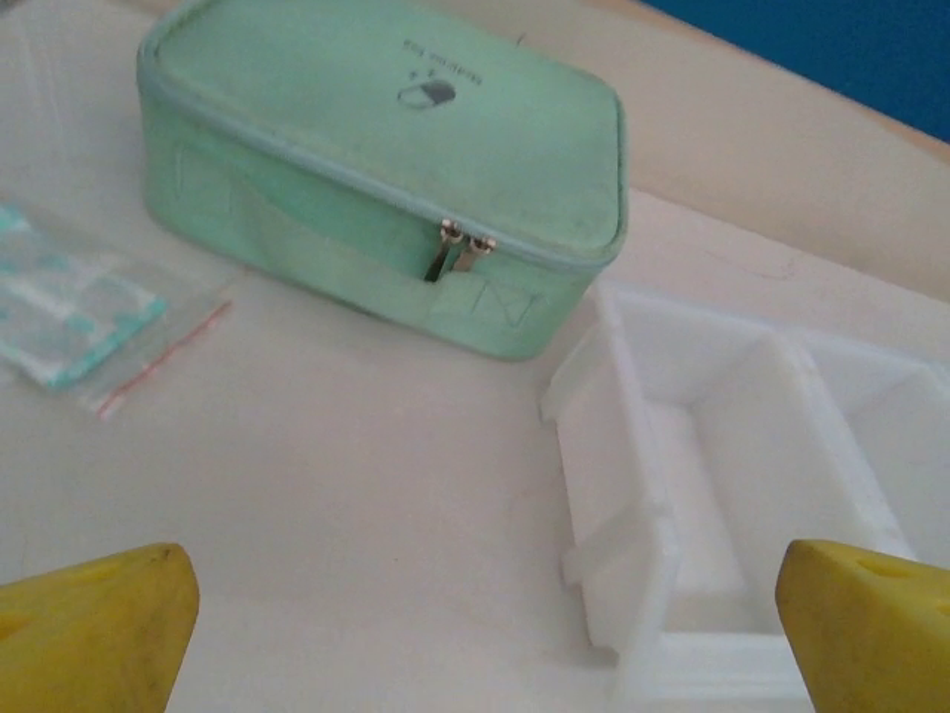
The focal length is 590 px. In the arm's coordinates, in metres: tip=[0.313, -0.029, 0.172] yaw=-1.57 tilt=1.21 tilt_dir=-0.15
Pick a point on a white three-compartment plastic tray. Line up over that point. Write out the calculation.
White three-compartment plastic tray: at (723, 437)
Spot straight below the gripper: below the picture
Offset right in the picture ≈ 0.201 m
Offset up in the picture ≈ 0.154 m
Picture right, in the arm's axes = (cos(yaw), sin(yaw)) = (cos(-1.57), sin(-1.57)) = (0.001, -1.000)
Picture up, in the arm's axes = (-sin(yaw), cos(yaw)) = (1.000, 0.001)
Move = offset right · picture right + offset up · picture up = 0.201 · (0.001, -1.000) + 0.154 · (1.000, 0.001) = (0.154, -0.201) m
New position = tip + move = (0.313, -0.029) + (0.154, -0.201) = (0.467, -0.230) m
Distance to move = √(0.154² + (-0.201)²) = 0.253 m
Already lined up (within 0.02 m)? 0.253 ≥ 0.02, so no
